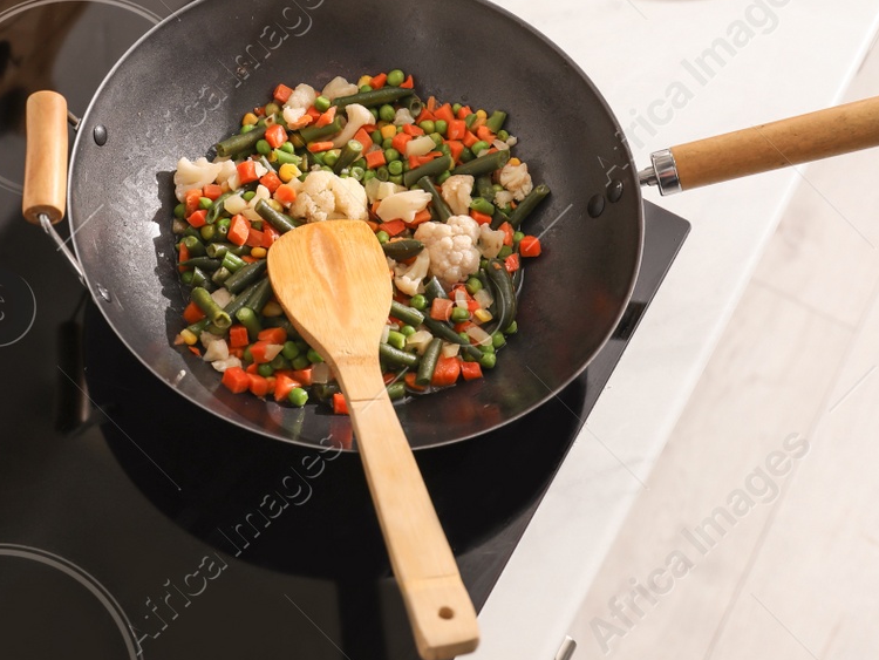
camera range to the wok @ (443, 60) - 113.5 cm
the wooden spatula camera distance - 96.1 cm
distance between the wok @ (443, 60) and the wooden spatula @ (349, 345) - 24.5 cm
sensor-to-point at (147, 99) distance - 109.4 cm
